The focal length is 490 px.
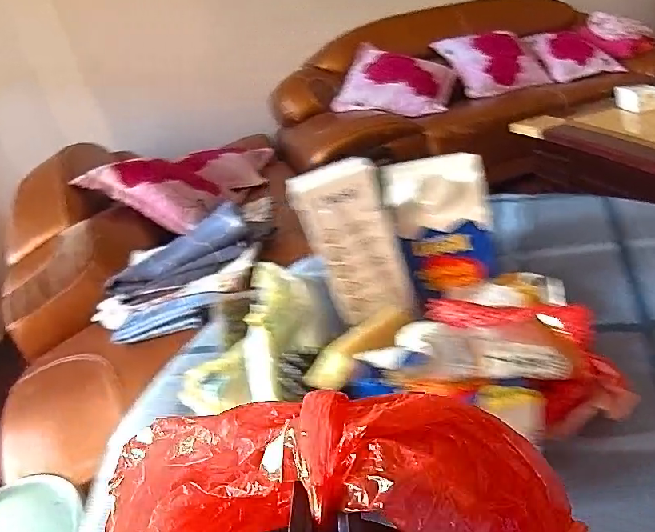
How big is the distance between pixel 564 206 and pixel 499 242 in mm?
87

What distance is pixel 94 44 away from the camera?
2.28m

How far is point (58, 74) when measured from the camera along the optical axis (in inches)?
89.25

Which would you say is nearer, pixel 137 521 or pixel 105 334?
pixel 137 521

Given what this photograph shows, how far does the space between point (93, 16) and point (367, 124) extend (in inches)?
64.28

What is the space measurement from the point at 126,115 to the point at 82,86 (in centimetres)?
30.9

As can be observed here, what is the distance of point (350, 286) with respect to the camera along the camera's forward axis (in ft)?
1.18

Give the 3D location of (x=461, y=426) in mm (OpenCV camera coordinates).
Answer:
(35, 40, 119)

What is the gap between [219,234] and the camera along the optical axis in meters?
1.16

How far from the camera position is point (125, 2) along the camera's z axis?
2.25 m

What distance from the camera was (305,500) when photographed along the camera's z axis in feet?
0.33

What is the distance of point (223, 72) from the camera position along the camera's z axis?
2.53 meters

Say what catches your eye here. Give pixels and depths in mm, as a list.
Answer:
- red plastic bag [403, 468]: 107 mm

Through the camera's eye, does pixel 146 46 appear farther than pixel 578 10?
No

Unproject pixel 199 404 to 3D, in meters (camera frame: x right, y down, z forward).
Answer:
(-0.089, 0.094, 0.324)

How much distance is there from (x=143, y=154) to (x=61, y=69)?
702 millimetres

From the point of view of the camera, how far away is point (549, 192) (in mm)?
1442

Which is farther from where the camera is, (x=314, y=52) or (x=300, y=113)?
(x=314, y=52)
